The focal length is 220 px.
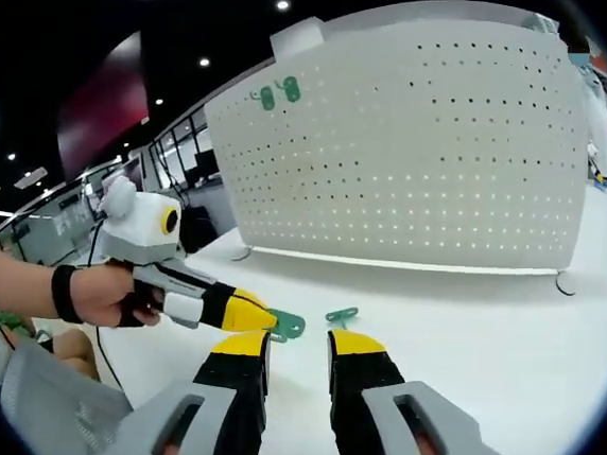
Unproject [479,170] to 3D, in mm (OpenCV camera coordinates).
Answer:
(234, -76, 224)

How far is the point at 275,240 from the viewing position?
0.489 m

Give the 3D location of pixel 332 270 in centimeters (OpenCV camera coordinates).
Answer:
(5.2, 7.8, 39.6)

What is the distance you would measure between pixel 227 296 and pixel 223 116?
0.379 metres

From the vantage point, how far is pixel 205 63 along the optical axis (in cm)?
272.6

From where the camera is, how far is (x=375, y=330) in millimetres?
252

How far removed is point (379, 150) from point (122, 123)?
2.301ft

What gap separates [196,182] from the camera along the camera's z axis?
2645mm

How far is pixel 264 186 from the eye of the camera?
1.425ft

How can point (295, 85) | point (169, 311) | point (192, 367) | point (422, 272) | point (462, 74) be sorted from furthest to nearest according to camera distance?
1. point (422, 272)
2. point (295, 85)
3. point (192, 367)
4. point (462, 74)
5. point (169, 311)

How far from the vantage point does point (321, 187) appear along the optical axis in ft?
1.216

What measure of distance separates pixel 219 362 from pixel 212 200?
8.220ft

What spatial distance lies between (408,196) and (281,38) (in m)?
3.022

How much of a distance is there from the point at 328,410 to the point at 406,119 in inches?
13.90

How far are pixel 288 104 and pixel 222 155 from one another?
20.9 centimetres

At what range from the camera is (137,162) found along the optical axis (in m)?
0.597

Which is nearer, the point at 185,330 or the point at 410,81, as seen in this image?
the point at 410,81

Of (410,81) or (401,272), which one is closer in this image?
(410,81)

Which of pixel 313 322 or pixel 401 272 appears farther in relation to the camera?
pixel 401 272

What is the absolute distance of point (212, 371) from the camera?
0.063 meters

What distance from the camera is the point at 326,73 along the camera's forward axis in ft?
0.893

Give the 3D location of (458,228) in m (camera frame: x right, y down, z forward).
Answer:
(0.229, 0.002, 0.273)

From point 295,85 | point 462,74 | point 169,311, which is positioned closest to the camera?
point 169,311
